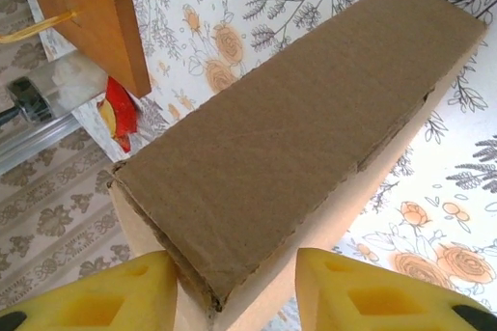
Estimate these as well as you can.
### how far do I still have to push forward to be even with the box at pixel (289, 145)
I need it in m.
0.014 metres

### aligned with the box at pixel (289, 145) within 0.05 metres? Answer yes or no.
yes

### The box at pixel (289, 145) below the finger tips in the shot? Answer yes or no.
no

